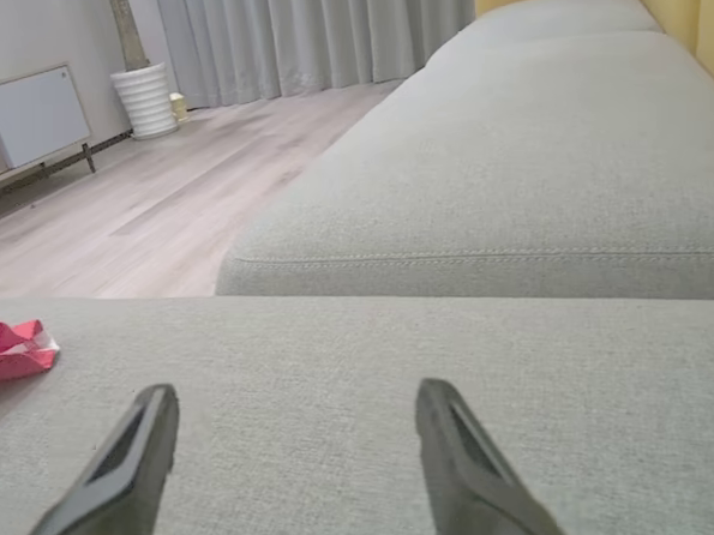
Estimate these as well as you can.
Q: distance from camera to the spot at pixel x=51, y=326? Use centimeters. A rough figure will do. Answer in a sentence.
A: The z-distance from the camera to the spot at pixel x=51, y=326 is 43 cm.
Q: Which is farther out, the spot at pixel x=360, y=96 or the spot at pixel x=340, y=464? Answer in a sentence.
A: Of the spot at pixel x=360, y=96 and the spot at pixel x=340, y=464, the more remote from the camera is the spot at pixel x=360, y=96.
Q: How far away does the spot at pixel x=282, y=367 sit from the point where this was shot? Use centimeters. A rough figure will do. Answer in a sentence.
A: Looking through the camera, the spot at pixel x=282, y=367 is about 31 cm away.
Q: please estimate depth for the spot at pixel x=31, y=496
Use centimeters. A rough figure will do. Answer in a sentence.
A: The distance from the camera to the spot at pixel x=31, y=496 is 24 cm.
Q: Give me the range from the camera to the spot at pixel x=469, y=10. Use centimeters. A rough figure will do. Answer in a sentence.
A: From the lens, the spot at pixel x=469, y=10 is about 353 cm away.
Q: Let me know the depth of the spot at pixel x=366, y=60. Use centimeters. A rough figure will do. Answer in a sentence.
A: From where the picture was taken, the spot at pixel x=366, y=60 is about 376 cm away.
